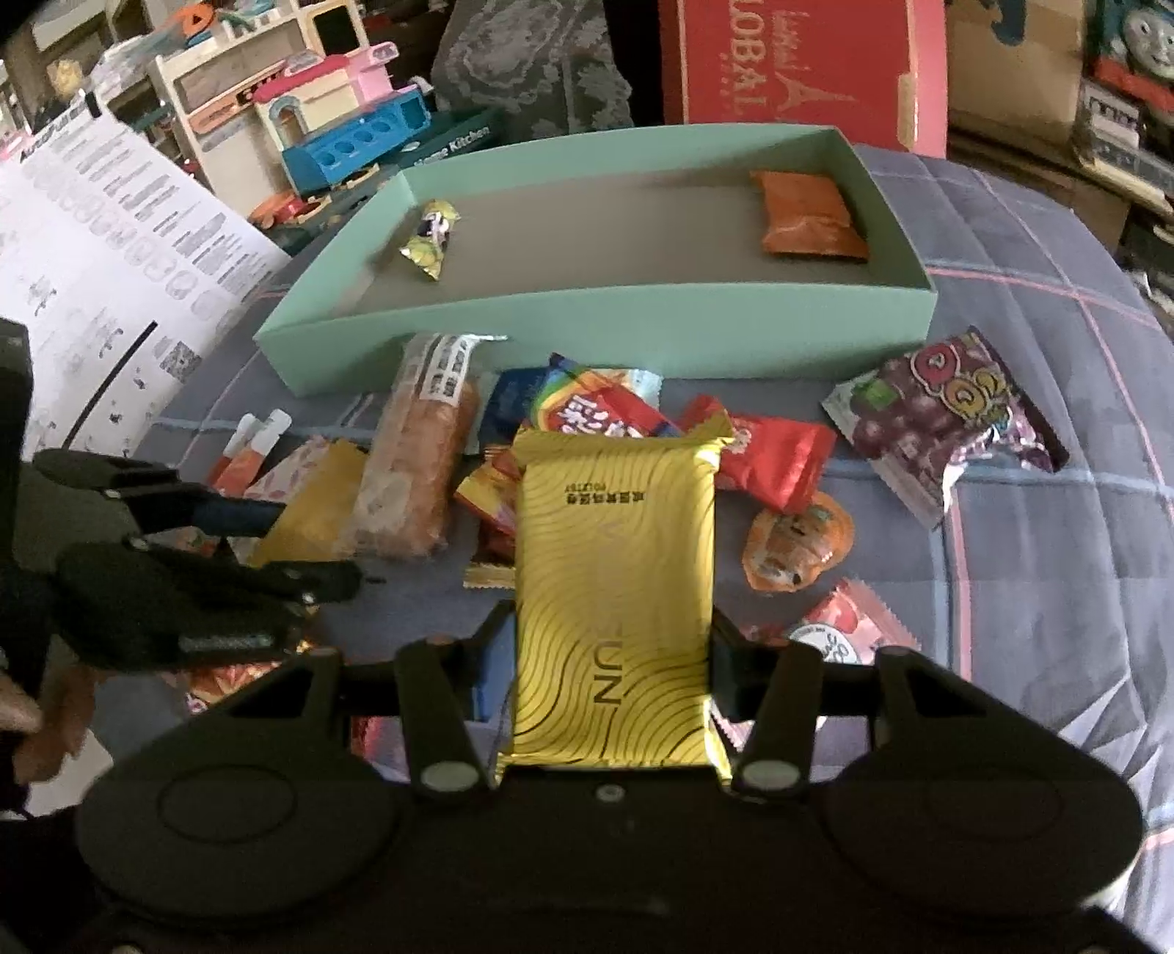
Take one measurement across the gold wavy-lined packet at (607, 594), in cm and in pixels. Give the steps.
Actual size ≈ 4.9 cm
Endpoints: (515, 589), (712, 600)
Apparent size = √((712 - 515)² + (600 - 589)²) = 197 px
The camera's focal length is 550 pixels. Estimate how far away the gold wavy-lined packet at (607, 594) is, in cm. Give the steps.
Depth = focal length · actual size / apparent size = 550 · 4.9 / 197 = 13.7 cm
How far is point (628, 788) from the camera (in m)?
0.055
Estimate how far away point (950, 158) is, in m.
0.495
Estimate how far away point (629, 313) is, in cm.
24.2
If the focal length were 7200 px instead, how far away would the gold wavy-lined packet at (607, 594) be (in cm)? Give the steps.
Depth = focal length · actual size / apparent size = 7200 · 4.9 / 197 = 179.1 cm
